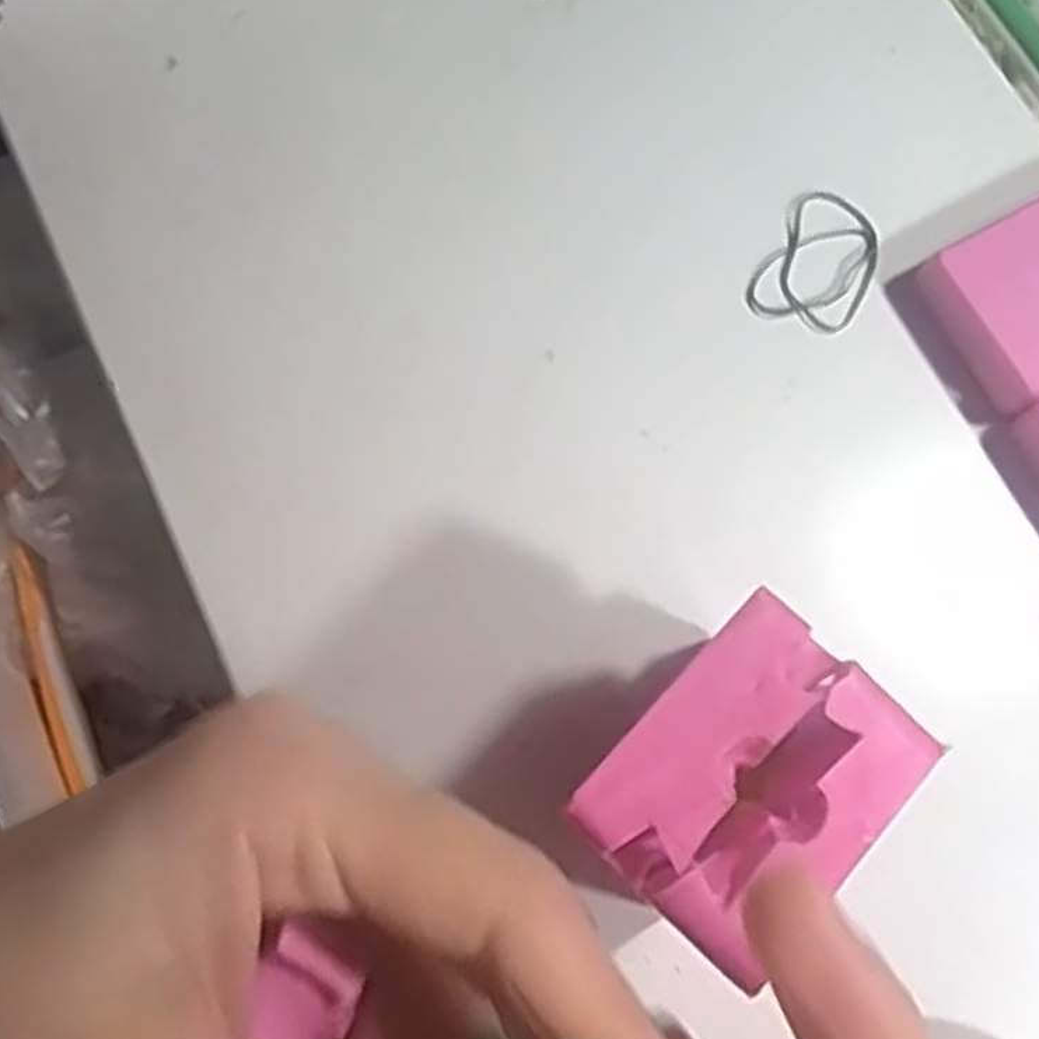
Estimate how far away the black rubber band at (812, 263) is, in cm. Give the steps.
Edges: (831, 191), (761, 319)
True size ≈ 3.8 cm
Apparent size = √((831 − 761)² + (319 − 191)²) = 146 px
Focal length ≈ 1060 px
Depth = focal length × true size ÷ apparent size = 1060 × 3.8 ÷ 146 = 27.6 cm
